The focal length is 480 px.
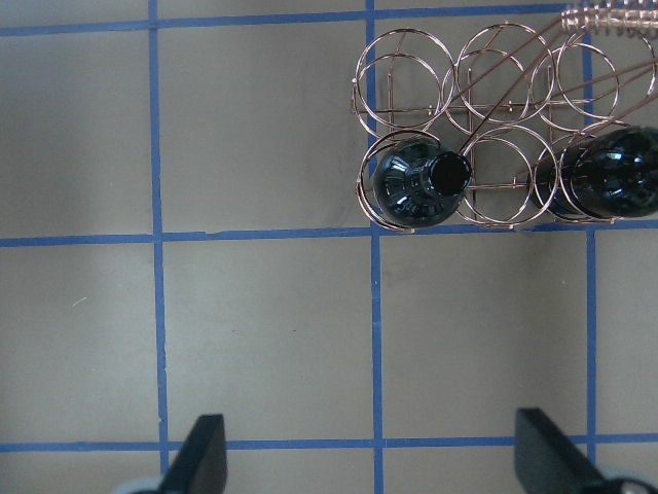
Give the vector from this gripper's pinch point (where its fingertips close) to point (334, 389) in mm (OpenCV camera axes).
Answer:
(-11, 104, 376)

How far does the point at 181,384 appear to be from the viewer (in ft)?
1.770

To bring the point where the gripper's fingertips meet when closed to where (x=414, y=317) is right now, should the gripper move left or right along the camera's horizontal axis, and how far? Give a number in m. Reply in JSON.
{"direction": "right", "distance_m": 0.078}

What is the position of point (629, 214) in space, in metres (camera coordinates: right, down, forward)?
(0.233, -0.023, 0.374)

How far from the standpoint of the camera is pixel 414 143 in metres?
0.369

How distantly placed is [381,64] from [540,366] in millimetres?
379

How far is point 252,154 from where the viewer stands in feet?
1.738

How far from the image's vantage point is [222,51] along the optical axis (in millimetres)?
527

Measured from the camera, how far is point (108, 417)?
1.779 feet

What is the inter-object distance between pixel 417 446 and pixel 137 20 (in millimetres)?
571

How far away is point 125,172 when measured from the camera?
1.749 ft

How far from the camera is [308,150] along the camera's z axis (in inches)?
20.79

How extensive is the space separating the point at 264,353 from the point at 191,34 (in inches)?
14.37

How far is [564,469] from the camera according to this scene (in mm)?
113

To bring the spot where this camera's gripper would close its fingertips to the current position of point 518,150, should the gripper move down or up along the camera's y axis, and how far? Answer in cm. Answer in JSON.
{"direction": "up", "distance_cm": 15.4}

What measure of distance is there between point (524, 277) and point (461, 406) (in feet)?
0.526

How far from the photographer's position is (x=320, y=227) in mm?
530

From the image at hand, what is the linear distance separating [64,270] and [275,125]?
0.290 m

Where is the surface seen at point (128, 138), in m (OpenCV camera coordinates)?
(-0.232, -0.118, 0.532)

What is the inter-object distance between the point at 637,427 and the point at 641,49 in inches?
16.50

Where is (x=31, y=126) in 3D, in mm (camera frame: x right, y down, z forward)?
(-343, -133, 534)

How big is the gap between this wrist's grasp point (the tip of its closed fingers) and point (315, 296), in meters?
0.375
